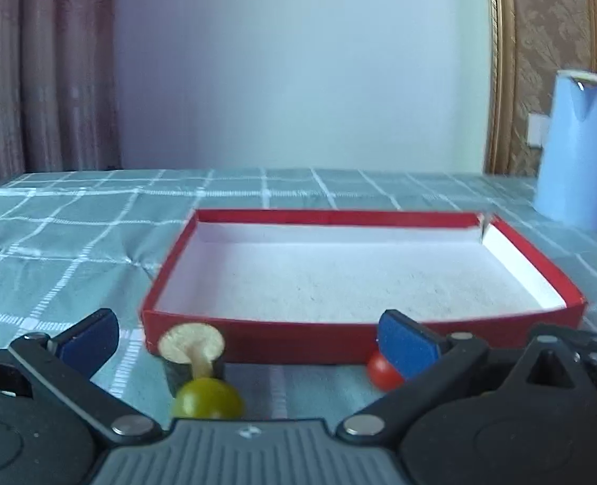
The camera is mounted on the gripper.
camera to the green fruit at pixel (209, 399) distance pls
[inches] Depth: 7 in.
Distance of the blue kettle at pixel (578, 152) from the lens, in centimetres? 47 cm, roughly.
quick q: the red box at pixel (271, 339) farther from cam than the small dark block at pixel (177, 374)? yes
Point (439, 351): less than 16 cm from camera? yes
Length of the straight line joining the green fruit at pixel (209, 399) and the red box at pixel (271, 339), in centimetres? It's about 6 cm.
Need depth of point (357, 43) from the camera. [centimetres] I'd estimate 105 cm.
